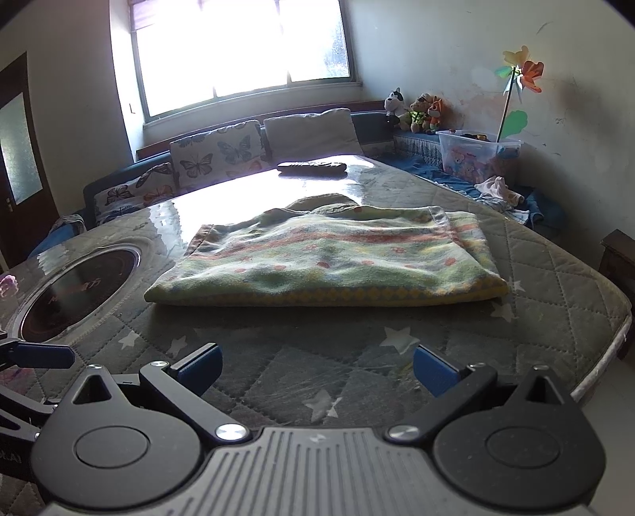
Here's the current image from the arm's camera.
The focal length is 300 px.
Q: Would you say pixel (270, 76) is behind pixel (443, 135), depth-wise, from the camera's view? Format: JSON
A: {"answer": true}
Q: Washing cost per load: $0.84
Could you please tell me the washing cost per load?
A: $0.84 per load
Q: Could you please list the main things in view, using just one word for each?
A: Cloth, table, cushions, window, toys, bin, door, gripper
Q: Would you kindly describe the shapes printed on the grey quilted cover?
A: The grey quilted cover has pale stars printed on it.
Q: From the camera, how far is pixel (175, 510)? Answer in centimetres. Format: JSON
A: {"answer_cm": 3.1}
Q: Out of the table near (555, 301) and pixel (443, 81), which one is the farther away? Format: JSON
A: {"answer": "pixel (443, 81)"}
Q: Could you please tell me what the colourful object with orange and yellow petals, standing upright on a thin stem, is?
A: It is a decorative flower or pinwheel on a stick.
